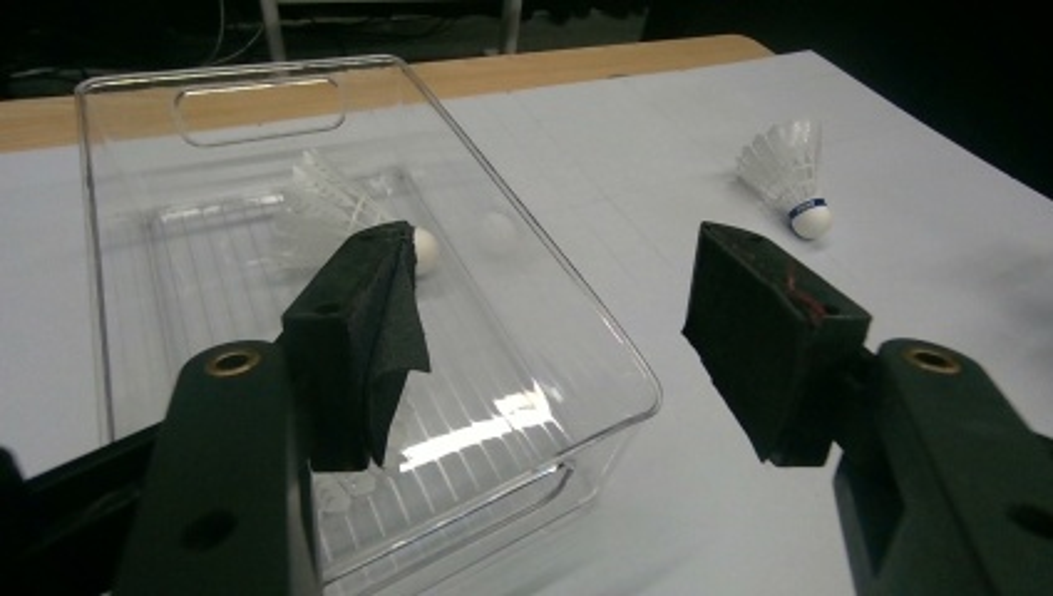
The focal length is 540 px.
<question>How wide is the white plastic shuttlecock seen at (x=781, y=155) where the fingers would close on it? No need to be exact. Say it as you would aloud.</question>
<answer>Five centimetres.</answer>
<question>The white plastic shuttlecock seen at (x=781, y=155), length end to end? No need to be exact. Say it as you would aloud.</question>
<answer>Seven centimetres.</answer>
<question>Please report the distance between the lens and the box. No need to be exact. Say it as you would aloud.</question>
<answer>Twenty-six centimetres.</answer>
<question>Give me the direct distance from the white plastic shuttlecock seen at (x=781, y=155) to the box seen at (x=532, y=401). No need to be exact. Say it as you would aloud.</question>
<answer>Twenty-six centimetres.</answer>
